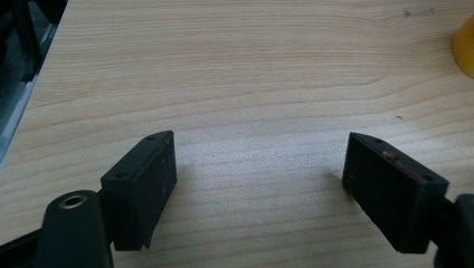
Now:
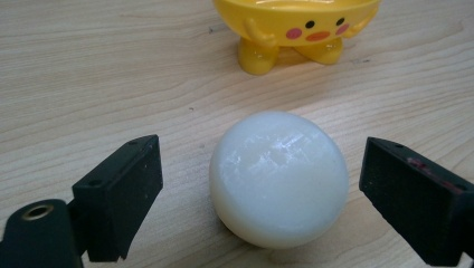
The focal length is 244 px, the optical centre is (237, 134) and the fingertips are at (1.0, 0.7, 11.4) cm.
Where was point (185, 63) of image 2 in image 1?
[379, 52]
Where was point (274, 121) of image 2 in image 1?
out of view
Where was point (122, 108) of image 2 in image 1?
[306, 100]
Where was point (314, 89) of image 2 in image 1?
out of view
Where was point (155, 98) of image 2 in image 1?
[348, 94]
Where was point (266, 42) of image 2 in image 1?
out of view
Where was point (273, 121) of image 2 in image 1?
out of view
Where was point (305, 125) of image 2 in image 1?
out of view
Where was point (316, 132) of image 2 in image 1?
out of view
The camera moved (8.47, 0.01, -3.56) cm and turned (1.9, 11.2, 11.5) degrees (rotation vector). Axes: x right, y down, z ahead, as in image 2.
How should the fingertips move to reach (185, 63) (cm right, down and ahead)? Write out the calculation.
Match in image 1: (379, 52)
Lens distortion: small
With the camera's turn undone = (379, 52) rotated by (-1.9, -11.2, -11.5) degrees = (304, 47)
Disparity in x = 304 - 185 = 119 px
Pixels from centre = 304 - 237 = 67 px
Depth = (focal length × move right - pixels from centre × move ahead) / disparity = (244 × 8.47 - 67 × (-3.56)) / 119 = (2066.68 - (-238.52)) / 119 = 2305.2 / 119 = 19.4 cm
Right of the camera = (x - centre x) × depth / focal length = (185 - 237) × 19.4 / 244 = -4.1 cm
Down from the camera = (y - centre y) × depth / focal length = (63 - 134) × 19.4 / 244 = -5.6 cm
Offset = (right, down, depth) - fingertips = (-4.1, -5.6, 19.4) - (1.0, 0.7, 11.4) = (-5.1, -6.3, 8.0) cm
If I closed now, would that point be between the fingertips? no
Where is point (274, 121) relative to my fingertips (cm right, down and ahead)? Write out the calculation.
Match in image 1: out of view, so can't triangulate
Depth ≈ 12.0 cm
Right of the camera = (x - centre x) × depth / focal length = (274 - 237) × 12.0 / 244 = 1.8 cm
Down from the camera = (y - centre y) × depth / focal length = (121 - 134) × 12.0 / 244 = -0.6 cm
Offset = (right, down, depth) - fingertips = (1.8, -0.6, 12.0) - (1.0, 0.7, 11.4) = (0.8, -1.3, 0.6) cm
If I closed now, would that point be between the fingertips? maybe
